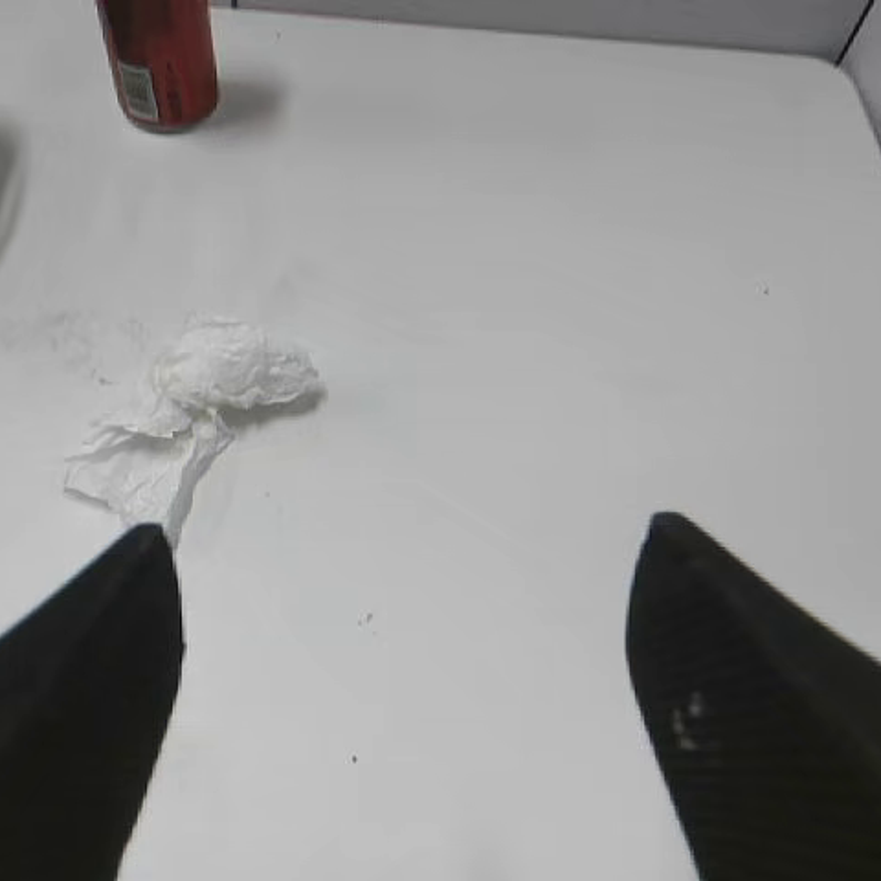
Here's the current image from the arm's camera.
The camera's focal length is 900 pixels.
* **the tall red can near (x=162, y=55) forward separation from the gripper tips along the gripper's pointing direction:** 37.8 cm.
* **the tall red can near (x=162, y=55) offset left or right of the fingertips:** Left: 11.4 cm.
* **Wrist camera up/down from the gripper's centerline toward the tall red can near (x=162, y=55):** Up.
